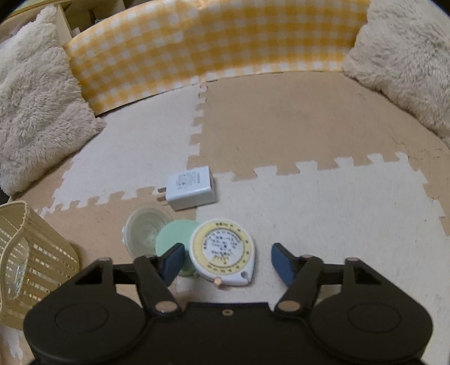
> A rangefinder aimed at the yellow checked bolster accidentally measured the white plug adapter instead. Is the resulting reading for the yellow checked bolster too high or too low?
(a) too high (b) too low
(b)
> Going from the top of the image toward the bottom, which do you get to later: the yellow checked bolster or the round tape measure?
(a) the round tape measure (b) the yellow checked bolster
(a)
